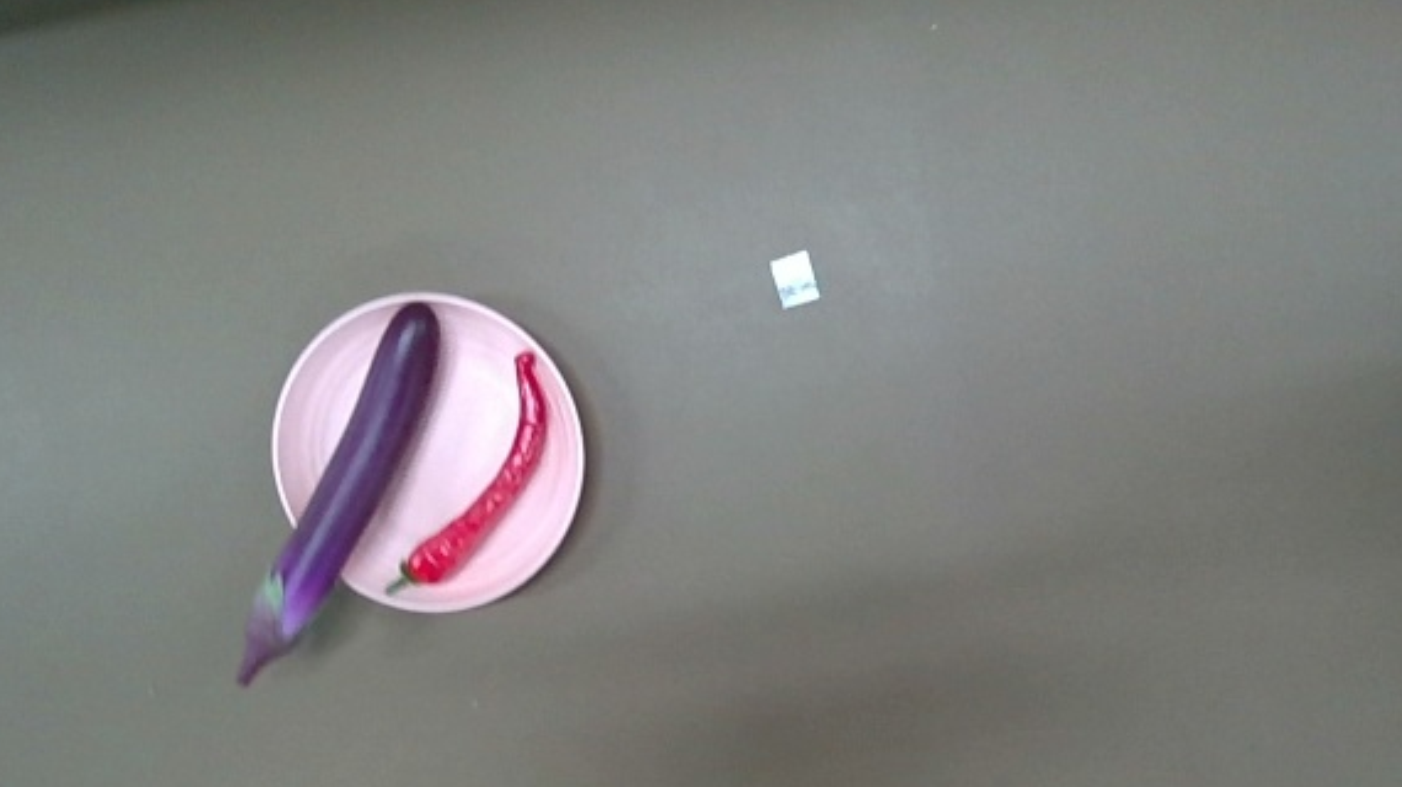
For the purple eggplant to be kept by the crop, which half of the frame should be trimmed off, right or left?
Right

If this photo were printed mirror-reversed across a two-page spread, which page would the pink plate at column 473, row 409 be on, right or left?
Right

